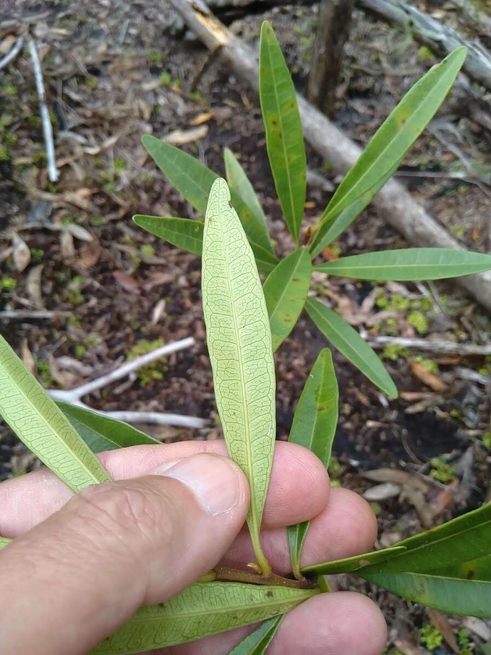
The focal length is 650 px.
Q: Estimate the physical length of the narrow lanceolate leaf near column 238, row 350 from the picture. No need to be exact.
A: 8 centimeters
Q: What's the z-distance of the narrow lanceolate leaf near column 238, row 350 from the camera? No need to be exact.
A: 14 centimeters
